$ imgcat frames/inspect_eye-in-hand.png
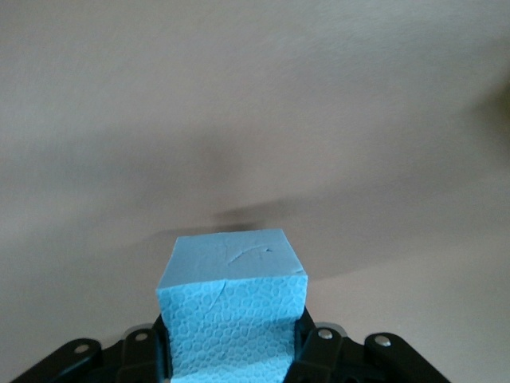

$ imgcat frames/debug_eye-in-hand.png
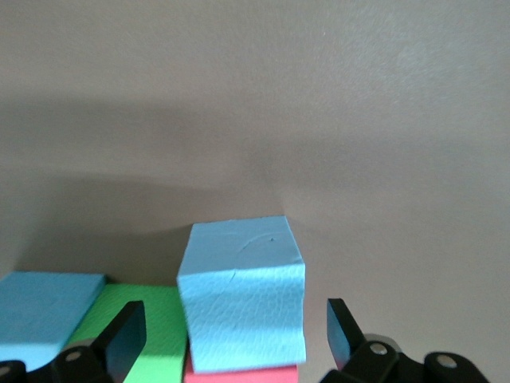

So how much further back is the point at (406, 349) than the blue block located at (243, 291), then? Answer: Approximately 3.9 inches
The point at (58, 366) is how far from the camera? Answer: Approximately 3.9 inches
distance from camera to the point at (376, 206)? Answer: Approximately 7.9 inches
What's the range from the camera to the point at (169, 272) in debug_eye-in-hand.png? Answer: Approximately 8.1 inches
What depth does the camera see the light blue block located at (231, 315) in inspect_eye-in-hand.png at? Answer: Approximately 4.8 inches
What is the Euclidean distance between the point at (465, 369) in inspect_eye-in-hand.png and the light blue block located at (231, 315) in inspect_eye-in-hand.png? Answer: Approximately 10.1 inches
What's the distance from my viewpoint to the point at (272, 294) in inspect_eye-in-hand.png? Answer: Approximately 4.8 inches
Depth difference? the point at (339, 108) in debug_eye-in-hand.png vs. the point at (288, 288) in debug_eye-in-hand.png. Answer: Approximately 1.4 inches
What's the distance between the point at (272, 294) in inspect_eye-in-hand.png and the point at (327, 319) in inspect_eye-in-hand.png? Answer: Approximately 5.4 inches
